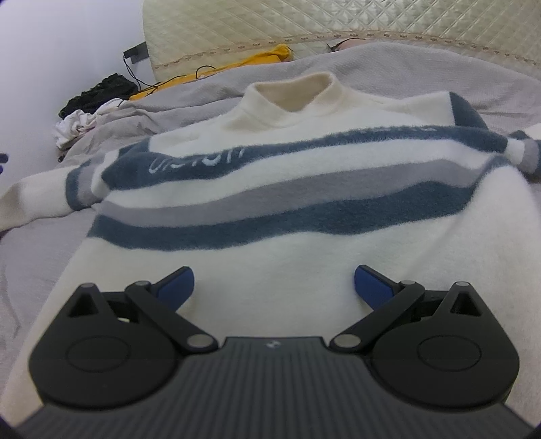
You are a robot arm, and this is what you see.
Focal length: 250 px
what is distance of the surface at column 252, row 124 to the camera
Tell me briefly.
I'd say 34.3 centimetres.
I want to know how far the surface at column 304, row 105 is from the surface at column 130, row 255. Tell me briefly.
I get 31.7 centimetres.
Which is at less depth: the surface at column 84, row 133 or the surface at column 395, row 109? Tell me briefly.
The surface at column 395, row 109 is closest.
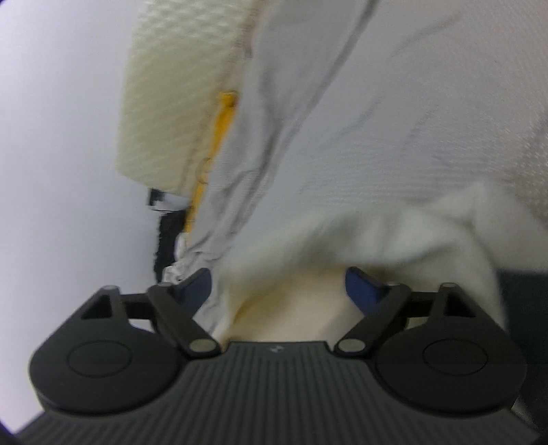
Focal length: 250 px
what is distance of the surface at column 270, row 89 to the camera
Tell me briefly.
I'd say 41.2 centimetres.
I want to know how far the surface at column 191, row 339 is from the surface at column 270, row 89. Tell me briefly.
I get 43.6 centimetres.
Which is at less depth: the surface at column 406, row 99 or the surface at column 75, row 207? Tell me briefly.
The surface at column 406, row 99 is closest.
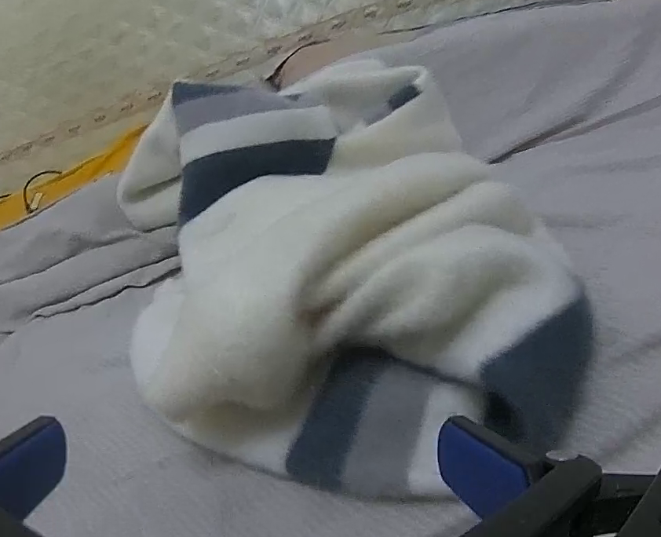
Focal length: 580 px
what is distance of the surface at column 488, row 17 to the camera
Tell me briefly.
I'd say 59.0 centimetres.
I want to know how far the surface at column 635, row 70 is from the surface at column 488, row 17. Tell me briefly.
I get 17.1 centimetres.
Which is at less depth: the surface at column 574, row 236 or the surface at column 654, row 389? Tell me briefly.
The surface at column 654, row 389 is closest.
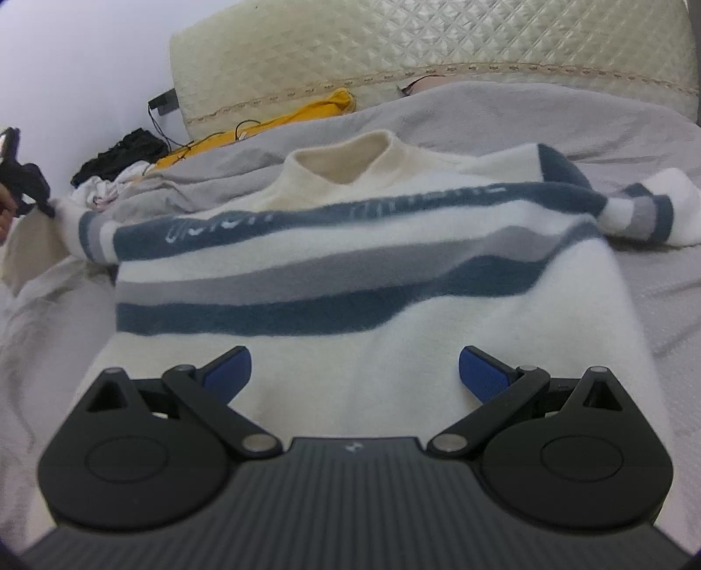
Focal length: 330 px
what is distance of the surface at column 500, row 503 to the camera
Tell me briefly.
I'd say 4.1 centimetres.
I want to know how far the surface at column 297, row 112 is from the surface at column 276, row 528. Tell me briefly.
I get 78.7 centimetres.
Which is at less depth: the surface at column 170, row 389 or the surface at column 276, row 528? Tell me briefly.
The surface at column 276, row 528 is closest.
